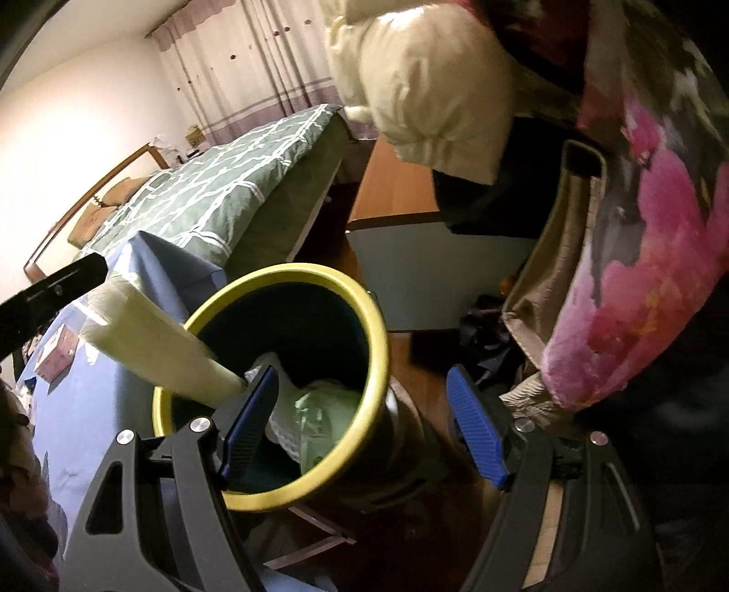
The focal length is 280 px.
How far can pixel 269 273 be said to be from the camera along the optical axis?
0.921ft

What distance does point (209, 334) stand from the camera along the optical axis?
0.921 feet

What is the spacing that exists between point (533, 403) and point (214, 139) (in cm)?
365.1

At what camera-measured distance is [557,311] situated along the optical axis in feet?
0.545

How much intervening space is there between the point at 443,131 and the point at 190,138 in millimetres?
3775

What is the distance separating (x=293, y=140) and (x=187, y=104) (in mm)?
2580

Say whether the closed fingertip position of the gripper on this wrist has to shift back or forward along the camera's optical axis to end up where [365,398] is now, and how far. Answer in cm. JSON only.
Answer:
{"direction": "forward", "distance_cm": 3.9}

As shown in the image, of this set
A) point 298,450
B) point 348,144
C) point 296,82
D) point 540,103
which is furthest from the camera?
point 296,82

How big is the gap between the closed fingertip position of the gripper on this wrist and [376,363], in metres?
0.055

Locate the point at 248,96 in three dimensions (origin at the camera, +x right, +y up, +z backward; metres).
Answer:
(-1.208, 2.163, -2.247)

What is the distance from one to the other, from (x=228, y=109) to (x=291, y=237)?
2.516m

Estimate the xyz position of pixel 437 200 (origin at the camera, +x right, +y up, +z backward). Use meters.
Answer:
(0.094, 0.121, -0.323)

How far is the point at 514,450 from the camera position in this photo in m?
0.064

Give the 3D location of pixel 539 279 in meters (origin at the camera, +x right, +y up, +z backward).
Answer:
(0.134, 0.014, -0.180)

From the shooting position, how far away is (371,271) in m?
0.622

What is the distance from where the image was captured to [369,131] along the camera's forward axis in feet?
7.908

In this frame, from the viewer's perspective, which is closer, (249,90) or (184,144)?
(249,90)

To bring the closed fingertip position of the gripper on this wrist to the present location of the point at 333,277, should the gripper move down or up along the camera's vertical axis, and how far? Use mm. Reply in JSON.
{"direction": "up", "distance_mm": 55}

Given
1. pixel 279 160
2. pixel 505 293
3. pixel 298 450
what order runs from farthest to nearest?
pixel 279 160
pixel 505 293
pixel 298 450

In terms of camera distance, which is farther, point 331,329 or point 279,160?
point 279,160

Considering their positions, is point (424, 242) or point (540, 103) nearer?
point (540, 103)

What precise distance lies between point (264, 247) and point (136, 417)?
0.870 m

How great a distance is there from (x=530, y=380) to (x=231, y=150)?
2.017 meters

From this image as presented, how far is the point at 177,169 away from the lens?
196.4 cm

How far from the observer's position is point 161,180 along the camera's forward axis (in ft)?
6.108

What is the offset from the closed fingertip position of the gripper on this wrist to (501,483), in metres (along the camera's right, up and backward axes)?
(0.036, -0.012, 0.074)

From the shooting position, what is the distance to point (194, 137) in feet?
8.447
